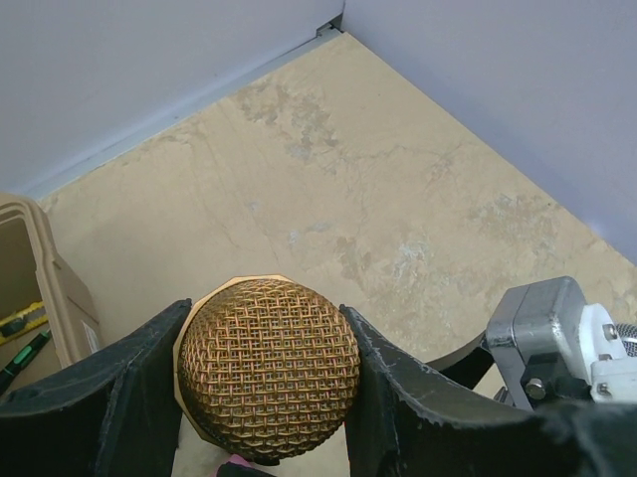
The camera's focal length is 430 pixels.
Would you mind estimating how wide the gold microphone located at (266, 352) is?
0.05 m
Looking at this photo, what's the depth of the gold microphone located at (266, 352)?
0.11 m
